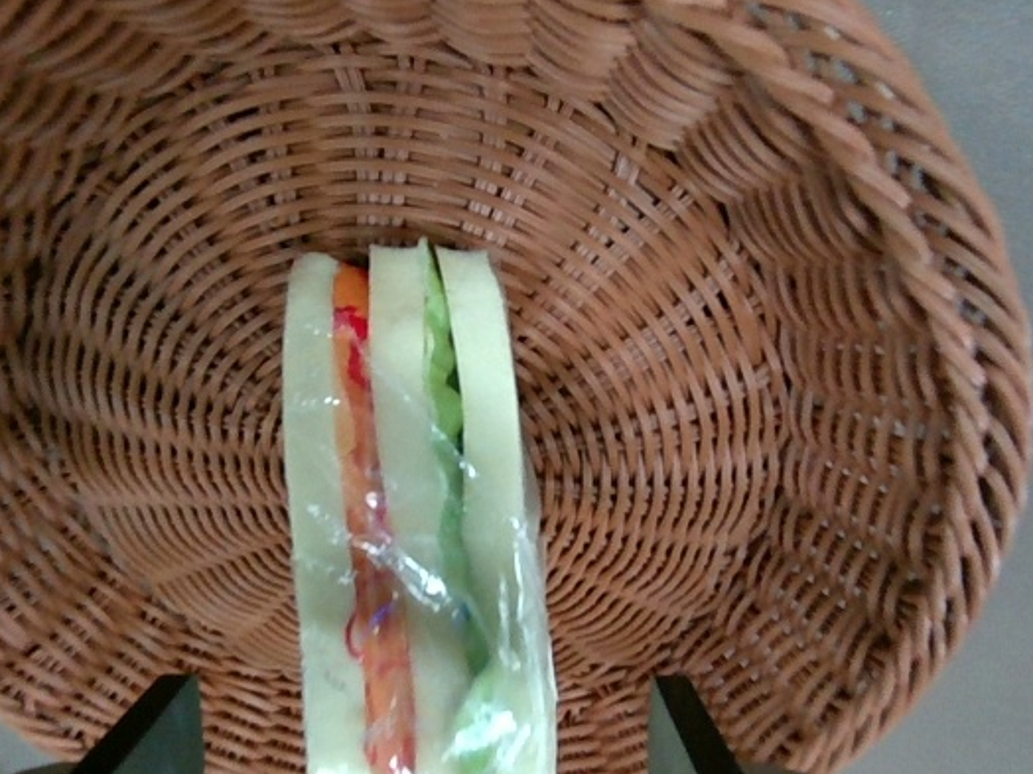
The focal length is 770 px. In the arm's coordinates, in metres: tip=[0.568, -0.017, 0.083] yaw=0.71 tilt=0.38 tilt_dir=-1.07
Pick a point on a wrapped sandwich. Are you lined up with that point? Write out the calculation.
Wrapped sandwich: pixel (420, 611)
Going straight down, the gripper lands at: (431, 686)
Gap right in the picture ≈ -0.001 m
Gap up in the picture ≈ 0.021 m
Picture right, in the arm's axes = (cos(yaw), sin(yaw)) = (cos(0.71), sin(0.71)) = (0.758, 0.652)
Picture up, in the arm's axes = (-sin(yaw), cos(yaw)) = (-0.652, 0.758)
Move = gap right * picture right + gap up * picture up = -0.001 * (0.758, 0.652) + 0.021 * (-0.652, 0.758) = (-0.014, 0.015) m
Target = tip + move = (0.568, -0.017) + (-0.014, 0.015) = (0.554, -0.002) m
Distance to move = sqrt((-0.014)^2 + 0.015^2) = 0.021 m
Lined up (within 0.02 m)? 0.021 >= 0.02, so no
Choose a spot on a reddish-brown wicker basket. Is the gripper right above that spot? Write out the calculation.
Reddish-brown wicker basket: pixel (740, 353)
Going straight down, the gripper lands at: (431, 686)
Gap right in the picture ≈ 0.072 m
Gap up in the picture ≈ 0.047 m
Picture right, in the arm's axes = (cos(yaw), sin(yaw)) = (cos(0.71), sin(0.71)) = (0.758, 0.652)
Picture up, in the arm's axes = (-sin(yaw), cos(yaw)) = (-0.652, 0.758)
Move = gap right * picture right + gap up * picture up = 0.072 * (0.758, 0.652) + 0.047 * (-0.652, 0.758) = (0.024, 0.083) m
Target = tip + move = (0.568, -0.017) + (0.024, 0.083) = (0.592, 0.066) m
Distance to move = sqrt(0.024^2 + 0.083^2) = 0.086 m
Lined up (within 0.02 m)? 0.086 >= 0.02, so no
